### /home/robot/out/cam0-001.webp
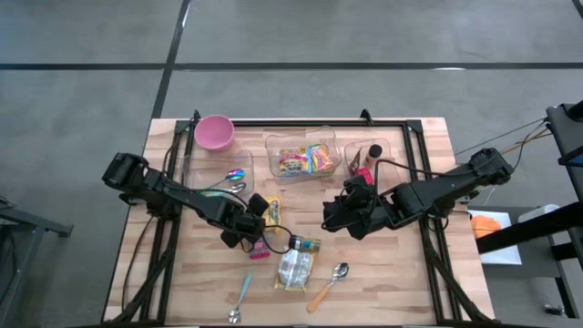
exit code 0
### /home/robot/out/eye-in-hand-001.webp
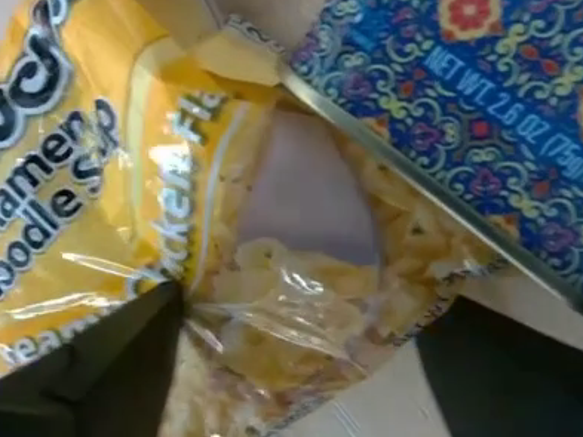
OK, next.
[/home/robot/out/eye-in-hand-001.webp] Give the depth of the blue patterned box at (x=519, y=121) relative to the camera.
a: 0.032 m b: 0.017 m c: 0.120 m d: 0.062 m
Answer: d
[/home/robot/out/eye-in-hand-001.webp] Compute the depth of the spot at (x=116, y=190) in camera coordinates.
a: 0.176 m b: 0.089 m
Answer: b
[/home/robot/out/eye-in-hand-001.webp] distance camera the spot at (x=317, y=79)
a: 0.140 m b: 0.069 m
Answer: b
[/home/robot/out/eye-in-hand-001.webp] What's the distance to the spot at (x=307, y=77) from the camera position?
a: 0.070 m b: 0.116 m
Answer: a
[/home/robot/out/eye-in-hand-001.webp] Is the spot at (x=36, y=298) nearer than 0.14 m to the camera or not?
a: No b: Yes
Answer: b
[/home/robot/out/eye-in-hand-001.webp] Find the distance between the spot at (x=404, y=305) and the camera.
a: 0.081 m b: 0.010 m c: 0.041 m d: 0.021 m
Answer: a
